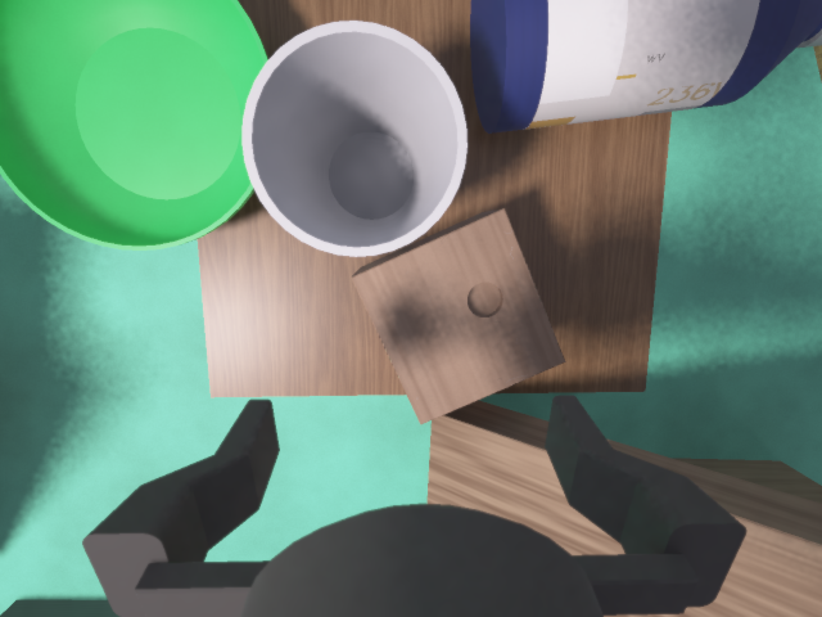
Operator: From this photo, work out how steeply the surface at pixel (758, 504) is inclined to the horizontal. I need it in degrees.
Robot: About 90 degrees
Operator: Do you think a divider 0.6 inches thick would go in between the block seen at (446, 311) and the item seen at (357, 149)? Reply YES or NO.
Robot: NO
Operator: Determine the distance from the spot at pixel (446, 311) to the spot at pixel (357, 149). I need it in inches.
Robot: About 3.8 inches
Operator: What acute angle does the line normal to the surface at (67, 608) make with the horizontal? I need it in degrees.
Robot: About 0 degrees
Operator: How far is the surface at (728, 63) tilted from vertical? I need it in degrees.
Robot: About 45 degrees
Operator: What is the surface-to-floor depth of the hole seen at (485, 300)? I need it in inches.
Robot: About 0.2 inches
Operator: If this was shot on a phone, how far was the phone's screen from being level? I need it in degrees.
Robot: About 10 degrees
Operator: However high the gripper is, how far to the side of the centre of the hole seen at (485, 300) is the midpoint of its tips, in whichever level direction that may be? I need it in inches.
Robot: About 1.7 inches
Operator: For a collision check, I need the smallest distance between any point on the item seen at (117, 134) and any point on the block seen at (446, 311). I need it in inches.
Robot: About 2.2 inches
